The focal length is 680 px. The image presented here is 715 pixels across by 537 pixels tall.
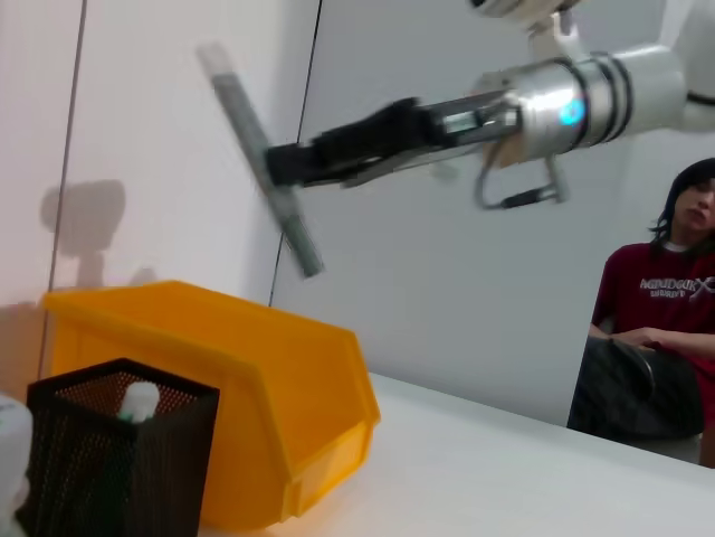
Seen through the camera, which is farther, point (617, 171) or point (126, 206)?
point (617, 171)

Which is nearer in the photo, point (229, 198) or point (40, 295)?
point (40, 295)

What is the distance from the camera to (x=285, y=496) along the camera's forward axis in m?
0.41

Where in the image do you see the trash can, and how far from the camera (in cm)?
(269, 392), 40.3 cm

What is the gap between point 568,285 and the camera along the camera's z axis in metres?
0.78

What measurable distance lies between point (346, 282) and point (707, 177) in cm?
142.2

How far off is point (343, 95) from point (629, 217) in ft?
6.18

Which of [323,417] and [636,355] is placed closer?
[323,417]

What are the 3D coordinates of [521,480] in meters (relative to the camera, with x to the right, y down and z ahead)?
(0.149, 0.182, 0.597)

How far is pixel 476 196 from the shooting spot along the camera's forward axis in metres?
0.79

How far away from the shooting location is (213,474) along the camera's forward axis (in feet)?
1.41

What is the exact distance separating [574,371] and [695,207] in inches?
51.46

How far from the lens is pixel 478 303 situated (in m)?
0.80

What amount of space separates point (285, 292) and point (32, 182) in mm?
441

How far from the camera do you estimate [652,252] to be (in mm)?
2016

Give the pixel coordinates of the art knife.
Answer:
[259, 157]

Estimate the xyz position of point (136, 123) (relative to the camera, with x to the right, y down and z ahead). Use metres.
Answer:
(-0.171, -0.118, 0.549)

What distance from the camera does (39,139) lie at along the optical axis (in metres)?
0.46

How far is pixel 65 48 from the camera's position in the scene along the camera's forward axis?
0.47 metres
